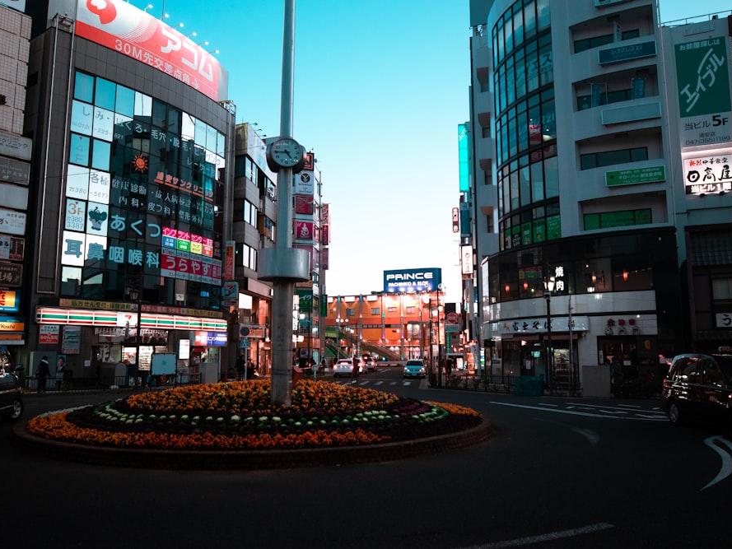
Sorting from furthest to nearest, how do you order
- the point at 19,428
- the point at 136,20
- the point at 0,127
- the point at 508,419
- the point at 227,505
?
the point at 136,20 > the point at 0,127 > the point at 508,419 > the point at 19,428 > the point at 227,505

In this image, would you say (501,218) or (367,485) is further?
(501,218)

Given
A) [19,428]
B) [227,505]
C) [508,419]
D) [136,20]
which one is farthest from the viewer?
[136,20]

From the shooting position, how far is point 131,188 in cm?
4143

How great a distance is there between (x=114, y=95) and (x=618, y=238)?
35344 mm

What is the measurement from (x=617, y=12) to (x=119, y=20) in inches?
1360

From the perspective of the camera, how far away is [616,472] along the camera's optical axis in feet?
28.8

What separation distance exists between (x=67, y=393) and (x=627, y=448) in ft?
84.1

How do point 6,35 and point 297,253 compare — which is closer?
point 297,253

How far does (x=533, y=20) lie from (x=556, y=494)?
43.1m

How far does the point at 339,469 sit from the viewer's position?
903 cm

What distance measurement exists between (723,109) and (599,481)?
38.0 metres

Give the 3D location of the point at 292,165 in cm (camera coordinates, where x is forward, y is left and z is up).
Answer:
(1285, 160, 237)

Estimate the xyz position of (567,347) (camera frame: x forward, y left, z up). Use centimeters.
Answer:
(3943, -1353, -492)

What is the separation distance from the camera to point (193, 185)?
46.4 m

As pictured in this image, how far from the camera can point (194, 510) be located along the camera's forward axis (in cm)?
664

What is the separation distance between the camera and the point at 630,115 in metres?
37.9

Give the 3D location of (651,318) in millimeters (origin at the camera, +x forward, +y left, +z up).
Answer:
(36444, -17723, -2707)

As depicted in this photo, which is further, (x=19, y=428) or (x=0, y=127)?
(x=0, y=127)

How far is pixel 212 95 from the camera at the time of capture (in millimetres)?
50753

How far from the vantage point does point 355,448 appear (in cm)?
955

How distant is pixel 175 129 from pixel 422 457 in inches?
1626

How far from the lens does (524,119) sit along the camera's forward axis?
43.3 meters
